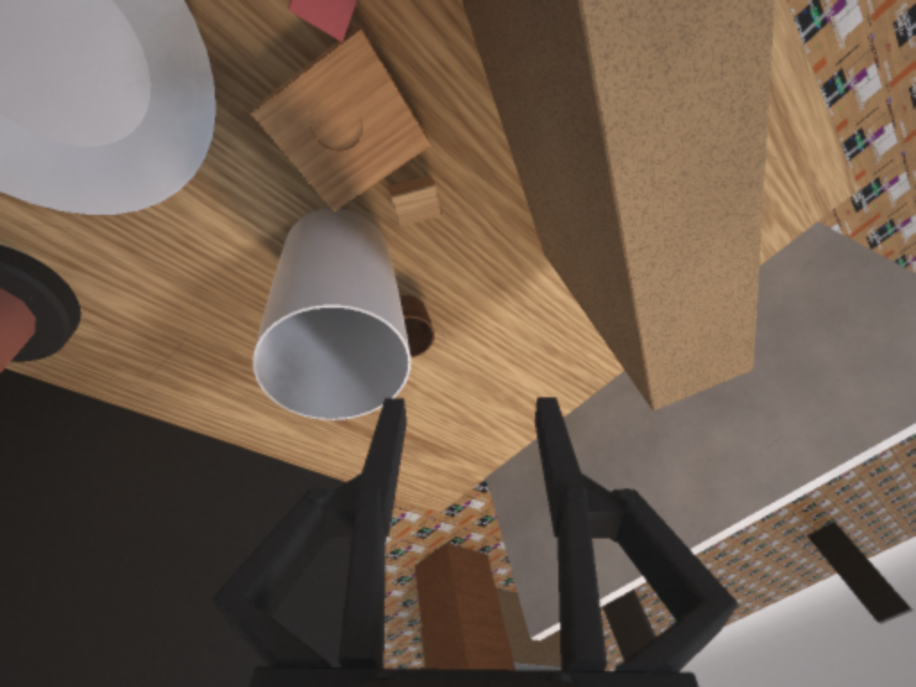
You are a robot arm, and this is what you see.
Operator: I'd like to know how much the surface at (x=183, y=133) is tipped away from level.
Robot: Approx. 24 deg
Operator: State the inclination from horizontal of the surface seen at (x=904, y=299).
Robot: Approx. 90 deg
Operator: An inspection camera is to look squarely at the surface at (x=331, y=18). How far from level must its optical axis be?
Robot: Approx. 90 deg
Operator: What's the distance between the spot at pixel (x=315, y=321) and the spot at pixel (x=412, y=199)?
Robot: Approx. 11.5 cm
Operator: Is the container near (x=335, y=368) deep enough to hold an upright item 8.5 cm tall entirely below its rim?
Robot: Yes
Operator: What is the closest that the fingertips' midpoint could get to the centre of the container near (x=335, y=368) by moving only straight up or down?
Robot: Approx. 7.2 cm
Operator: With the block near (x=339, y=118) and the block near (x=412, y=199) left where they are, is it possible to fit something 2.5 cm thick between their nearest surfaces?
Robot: No
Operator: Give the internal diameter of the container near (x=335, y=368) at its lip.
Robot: Approx. 8.2 cm
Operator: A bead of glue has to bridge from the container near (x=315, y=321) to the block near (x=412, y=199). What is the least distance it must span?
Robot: Approx. 1.7 cm
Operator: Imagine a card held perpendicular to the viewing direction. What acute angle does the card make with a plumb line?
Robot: Approx. 49 deg
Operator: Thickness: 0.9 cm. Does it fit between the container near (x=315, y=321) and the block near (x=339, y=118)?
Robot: No
